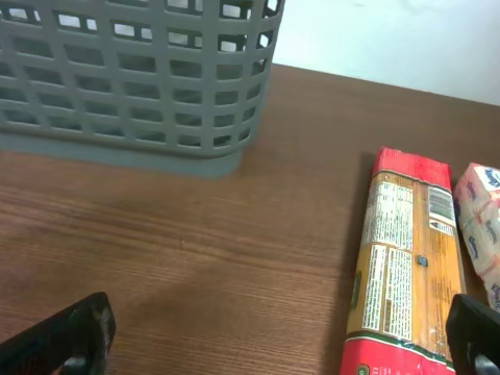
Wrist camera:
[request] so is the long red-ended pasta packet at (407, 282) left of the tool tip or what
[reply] no
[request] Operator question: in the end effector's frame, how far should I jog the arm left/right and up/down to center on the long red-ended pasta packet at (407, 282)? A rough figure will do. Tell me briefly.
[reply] The gripper should go 9 cm right and 10 cm down.
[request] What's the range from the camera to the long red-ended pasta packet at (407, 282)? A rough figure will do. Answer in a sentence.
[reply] The distance from the camera to the long red-ended pasta packet at (407, 282) is 25 cm.
